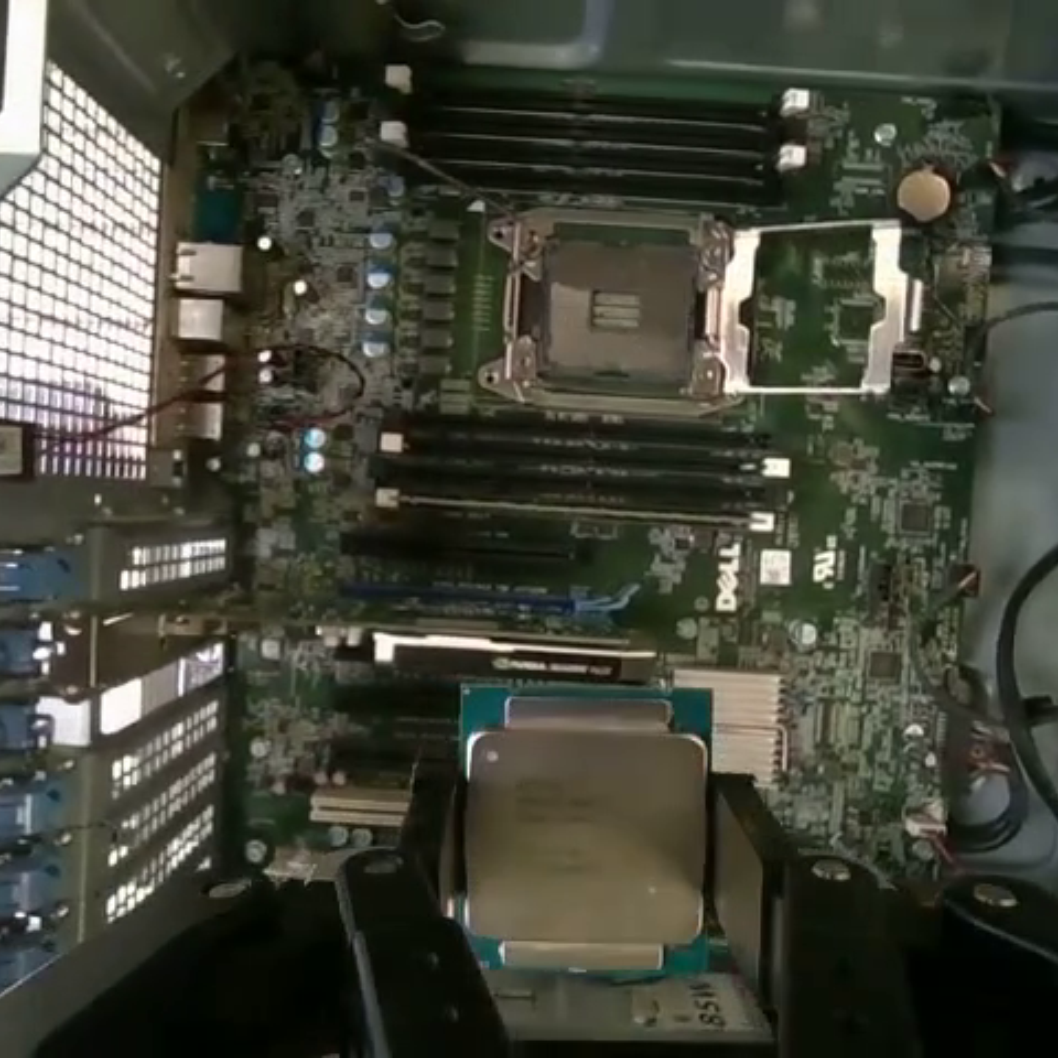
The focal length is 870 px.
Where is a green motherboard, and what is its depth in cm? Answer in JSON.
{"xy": [587, 417], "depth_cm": 33.8}
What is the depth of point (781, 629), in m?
0.341
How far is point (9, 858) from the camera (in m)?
0.224
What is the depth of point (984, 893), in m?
0.108
